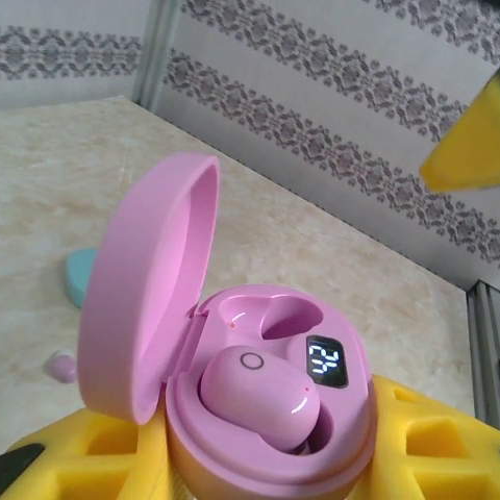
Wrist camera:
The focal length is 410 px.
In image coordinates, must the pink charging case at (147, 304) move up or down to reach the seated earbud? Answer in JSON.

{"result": "down"}

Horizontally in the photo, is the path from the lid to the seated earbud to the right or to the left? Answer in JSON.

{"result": "right"}

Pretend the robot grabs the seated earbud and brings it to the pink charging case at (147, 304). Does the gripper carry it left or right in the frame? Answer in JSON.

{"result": "left"}

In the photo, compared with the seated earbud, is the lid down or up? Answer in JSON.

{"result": "up"}

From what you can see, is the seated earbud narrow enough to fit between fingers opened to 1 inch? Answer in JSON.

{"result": true}

